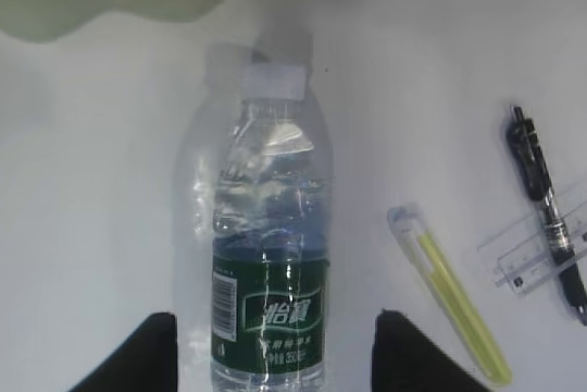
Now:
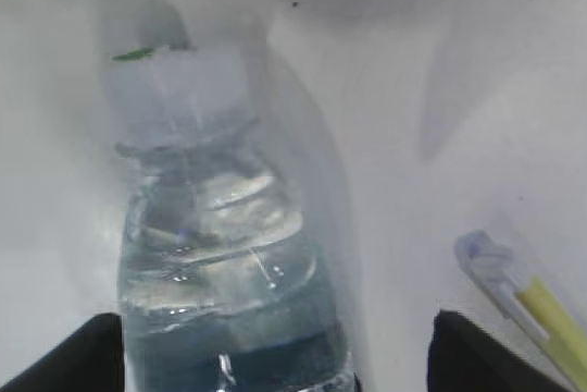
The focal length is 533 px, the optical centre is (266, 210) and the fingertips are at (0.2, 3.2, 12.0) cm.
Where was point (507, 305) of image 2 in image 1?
[412, 245]
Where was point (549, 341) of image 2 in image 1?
[433, 273]
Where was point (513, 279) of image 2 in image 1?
[417, 229]
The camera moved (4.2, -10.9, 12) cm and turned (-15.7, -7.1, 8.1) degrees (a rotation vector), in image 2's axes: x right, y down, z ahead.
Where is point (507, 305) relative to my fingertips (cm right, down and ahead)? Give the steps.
In image 1: (412, 245)
Lens distortion: small
Without the rotation = (412, 245) rotated by (15.7, 7.1, -8.1) degrees = (484, 68)
Parallax in y = 68 - 305 = -237 px
Pixels from centre = 68 - 210 = -142 px
Depth = (focal length × move down - pixels from centre × move ahead) / parallax = (533 × (-10.9) - (-142) × 12) / (-237) = (-5809.7 - (-1704)) / (-237) = -4105.7 / (-237) = 17.3 cm
Right of the camera = (x - centre x) × depth / focal length = (507 - 266) × 17.3 / 533 = 7.8 cm
Down from the camera = (y - centre y) × depth / focal length = (305 - 210) × 17.3 / 533 = 3.1 cm
From the fingertips = (right, down, depth) - fingertips = (7.8, 3.1, 17.3) - (0.2, 3.2, 12.0) = (7.6, -0.1, 5.3) cm
Would closing now pinch that exact spot? no
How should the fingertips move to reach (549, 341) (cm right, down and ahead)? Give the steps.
In image 1: (433, 273)
Lens distortion: small
Without the rotation = (433, 273) rotated by (15.7, 7.1, -8.1) degrees = (509, 95)
Parallax in y = 95 - 341 = -246 px
Pixels from centre = 95 - 210 = -115 px
Depth = (focal length × move down - pixels from centre × move ahead) / parallax = (533 × (-10.9) - (-115) × 12) / (-246) = (-5809.7 - (-1380)) / (-246) = -4429.7 / (-246) = 18.0 cm
Right of the camera ≈ 9.4 cm
Down from the camera ≈ 4.3 cm
From the fingertips = (right, down, depth) - fingertips = (9.4, 4.3, 18.0) - (0.2, 3.2, 12.0) = (9.2, 1.1, 6.0) cm
Would closing now pinch that exact spot? no
